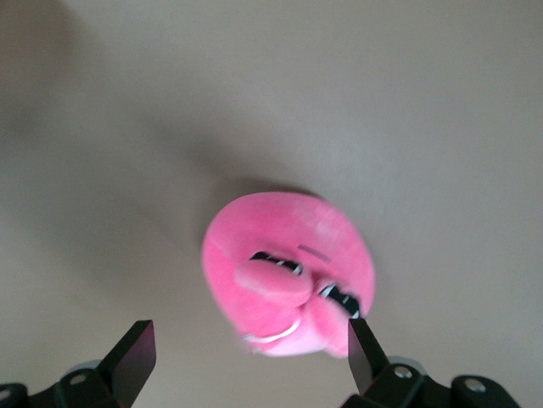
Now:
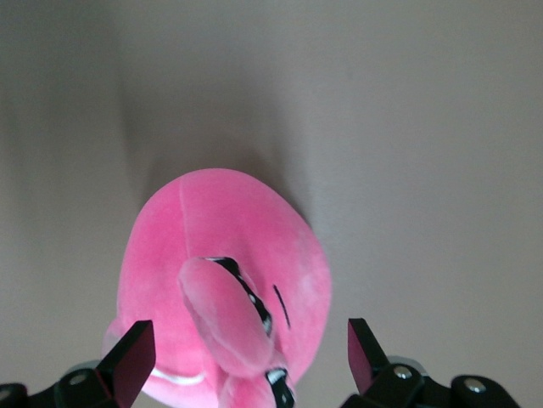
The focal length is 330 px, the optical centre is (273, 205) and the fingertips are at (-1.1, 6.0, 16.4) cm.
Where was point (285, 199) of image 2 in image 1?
[274, 190]
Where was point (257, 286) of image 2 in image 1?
[288, 254]
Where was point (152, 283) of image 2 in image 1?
[235, 296]
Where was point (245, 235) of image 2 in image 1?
[259, 233]
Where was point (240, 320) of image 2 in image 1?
[274, 276]
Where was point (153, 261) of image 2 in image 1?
[225, 285]
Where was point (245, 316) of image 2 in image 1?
[276, 273]
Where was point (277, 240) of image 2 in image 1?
[281, 220]
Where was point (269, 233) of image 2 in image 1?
[273, 220]
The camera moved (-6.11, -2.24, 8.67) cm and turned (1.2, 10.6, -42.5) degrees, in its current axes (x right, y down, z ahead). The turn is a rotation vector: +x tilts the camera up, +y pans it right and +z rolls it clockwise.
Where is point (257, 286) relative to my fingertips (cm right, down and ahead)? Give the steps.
In image 1: (288, 254)
Lens distortion: small
Corrected for the turn = (288, 254) rotated by (-1.2, -10.6, 42.5) degrees = (192, 237)
Disparity in x = 192 - 257 = -65 px
Pixels from centre = 192 - 273 = -81 px
Depth = (focal length * move right - pixels from centre * move ahead) / disparity = (330 * (-6.11) - (-81) * 8.67) / (-65) = (-2016.3 - (-702.27)) / (-65) = -1314.03 / (-65) = 20.2 cm
Right of the camera = (x - centre x) * depth / focal length = (257 - 273) * 20.2 / 330 = -1.0 cm
Down from the camera = (y - centre y) * depth / focal length = (286 - 205) * 20.2 / 330 = 5.0 cm
Offset = (right, down, depth) - fingertips = (-1.0, 5.0, 20.2) - (-1.1, 6.0, 16.4) = (0.1, -1.0, 3.8) cm
Would closing now pinch that exact spot? no
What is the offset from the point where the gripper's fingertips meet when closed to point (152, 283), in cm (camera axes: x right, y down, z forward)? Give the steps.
In image 1: (235, 296)
Lens distortion: small
Corrected for the turn = (235, 296) rotated by (-1.2, -10.6, 42.5) degrees = (118, 233)
Disparity in y = 233 - 283 = -50 px
Pixels from centre = 233 - 205 = 28 px
Depth = (focal length * move down - pixels from centre * move ahead) / disparity = (330 * (-2.24) - 28 * 8.67) / (-50) = (-739.2 - 242.76) / (-50) = -981.96 / (-50) = 19.6 cm
Right of the camera = (x - centre x) * depth / focal length = (152 - 273) * 19.6 / 330 = -7.2 cm
Down from the camera = (y - centre y) * depth / focal length = (283 - 205) * 19.6 / 330 = 4.6 cm
Offset = (right, down, depth) - fingertips = (-7.2, 4.6, 19.6) - (-1.1, 6.0, 16.4) = (-6.1, -1.4, 3.2) cm
Would closing now pinch that exact spot? no
